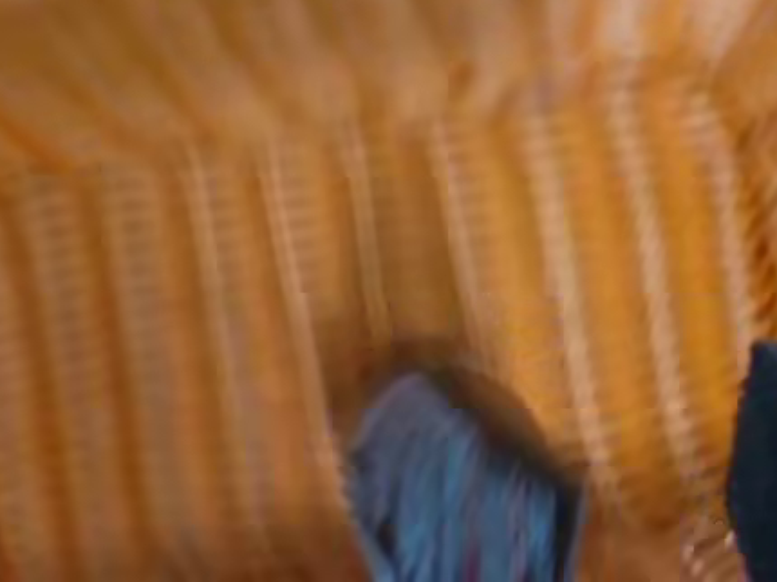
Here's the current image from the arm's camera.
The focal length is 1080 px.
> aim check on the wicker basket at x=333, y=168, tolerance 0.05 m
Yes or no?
Yes
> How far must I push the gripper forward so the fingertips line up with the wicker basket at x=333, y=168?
It's 167 mm.
